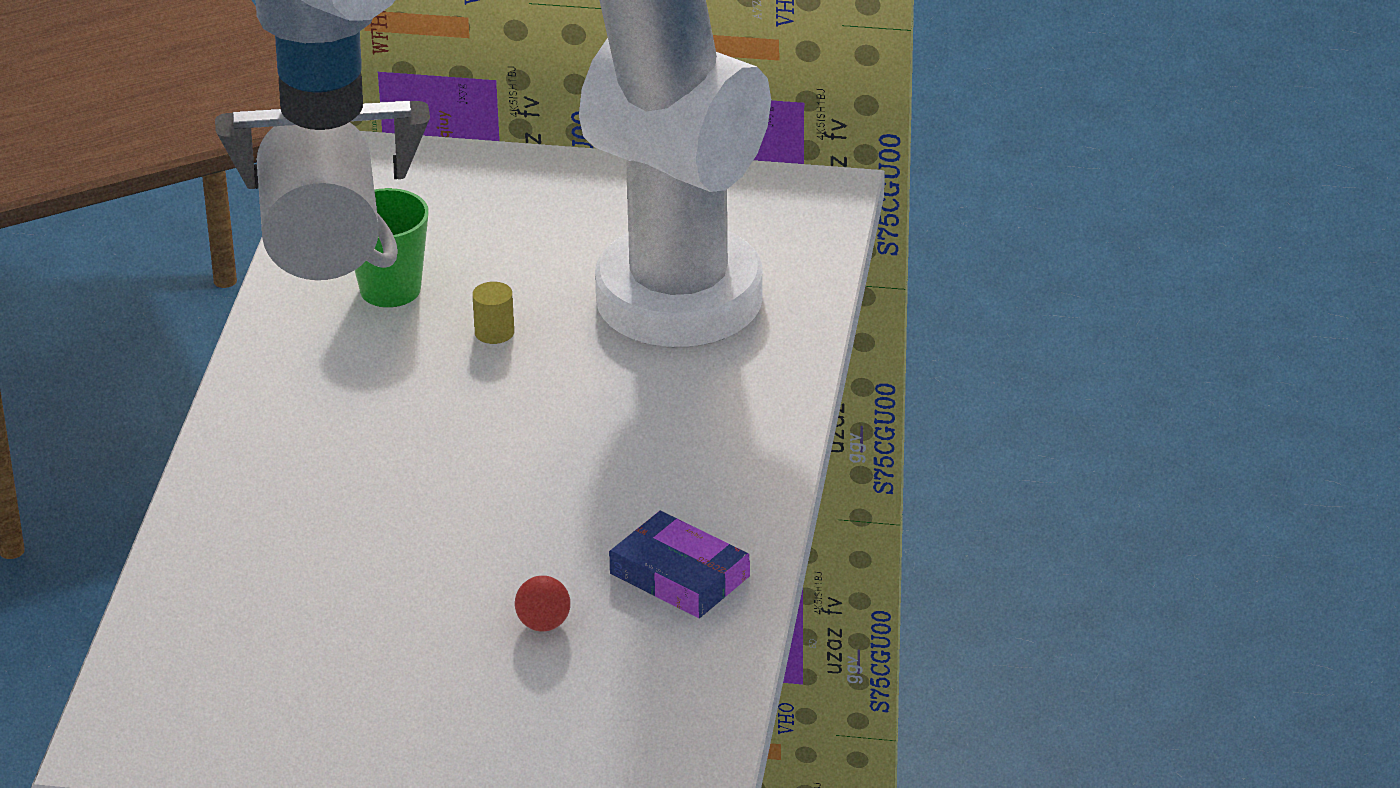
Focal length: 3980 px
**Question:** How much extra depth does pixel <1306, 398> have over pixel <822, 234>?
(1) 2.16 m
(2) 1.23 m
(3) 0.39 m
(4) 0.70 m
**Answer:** (2) 1.23 m

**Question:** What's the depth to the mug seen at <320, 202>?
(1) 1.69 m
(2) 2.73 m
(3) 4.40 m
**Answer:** (2) 2.73 m

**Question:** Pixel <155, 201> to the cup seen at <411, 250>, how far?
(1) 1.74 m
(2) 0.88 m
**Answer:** (1) 1.74 m

